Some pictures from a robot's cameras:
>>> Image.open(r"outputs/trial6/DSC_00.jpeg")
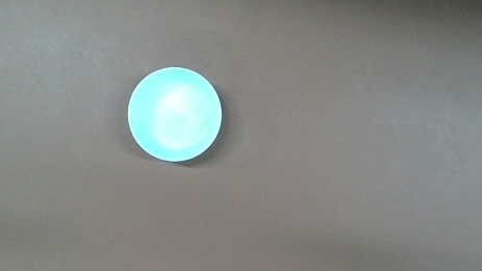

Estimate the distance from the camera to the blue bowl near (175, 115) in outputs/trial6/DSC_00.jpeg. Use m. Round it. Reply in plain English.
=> From where the picture was taken, the blue bowl near (175, 115) in outputs/trial6/DSC_00.jpeg is about 0.56 m away.
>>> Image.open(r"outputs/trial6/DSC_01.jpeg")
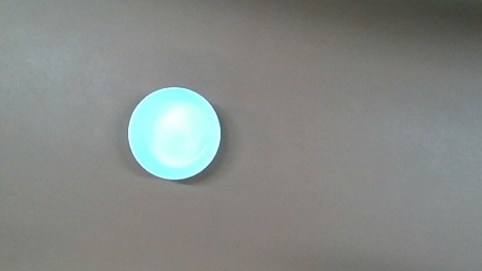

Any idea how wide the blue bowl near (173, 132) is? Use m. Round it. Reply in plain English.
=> The breadth of the blue bowl near (173, 132) is about 0.12 m.
